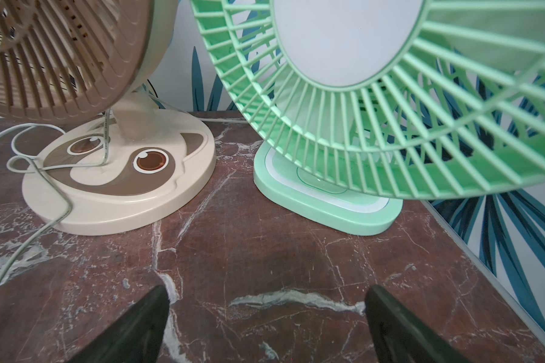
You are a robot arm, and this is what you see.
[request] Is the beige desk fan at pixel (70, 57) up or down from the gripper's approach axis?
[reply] Up.
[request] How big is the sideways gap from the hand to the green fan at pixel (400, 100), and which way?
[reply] Right 5.7 cm.
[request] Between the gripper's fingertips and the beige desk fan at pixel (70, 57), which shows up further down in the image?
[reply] The gripper's fingertips.
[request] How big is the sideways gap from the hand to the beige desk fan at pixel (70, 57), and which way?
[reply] Left 13.4 cm.
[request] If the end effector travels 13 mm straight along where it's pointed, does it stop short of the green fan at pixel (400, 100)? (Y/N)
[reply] Y.
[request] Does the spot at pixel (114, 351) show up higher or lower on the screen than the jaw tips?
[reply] Lower.
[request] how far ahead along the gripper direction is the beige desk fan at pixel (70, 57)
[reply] 9.3 cm.
